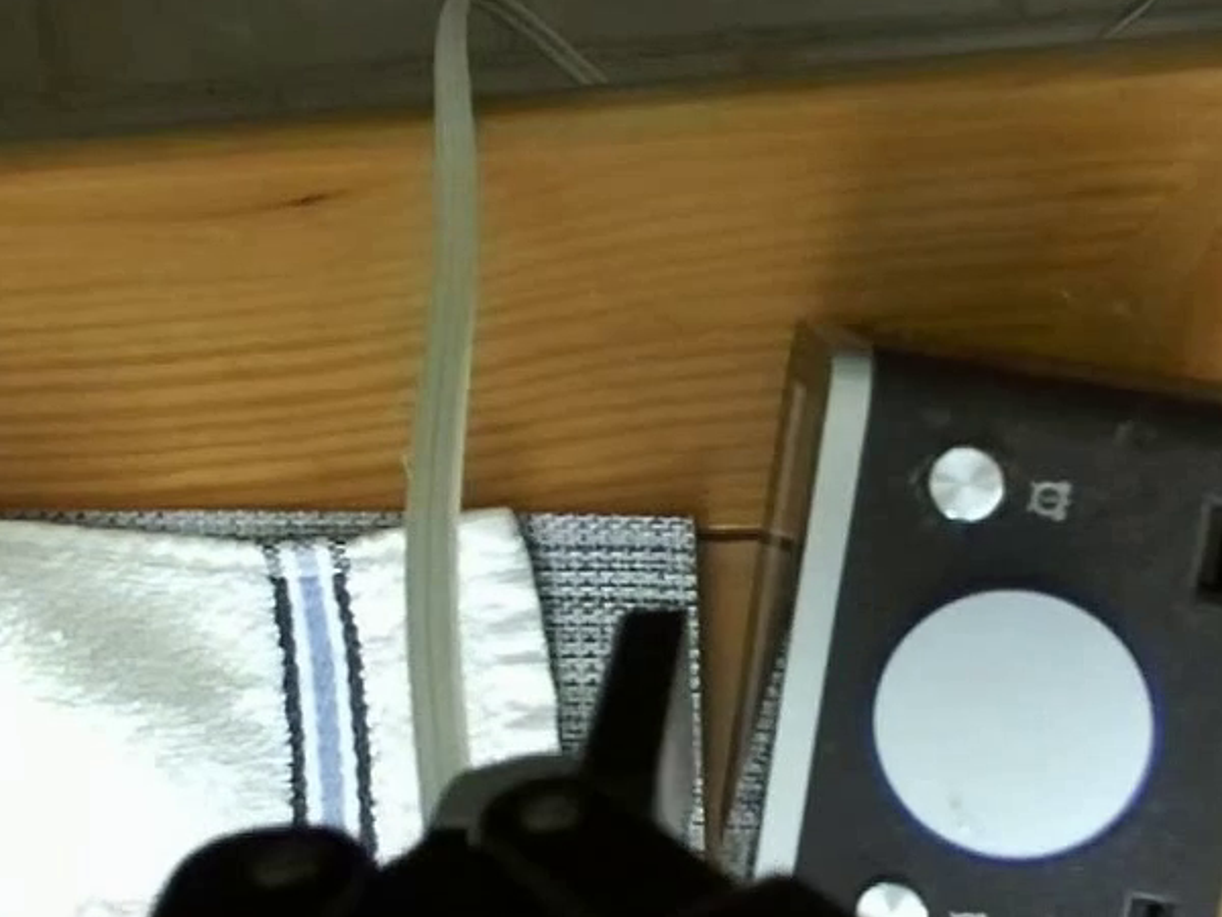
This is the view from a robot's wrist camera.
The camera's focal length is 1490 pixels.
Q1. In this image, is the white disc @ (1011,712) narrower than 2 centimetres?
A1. No.

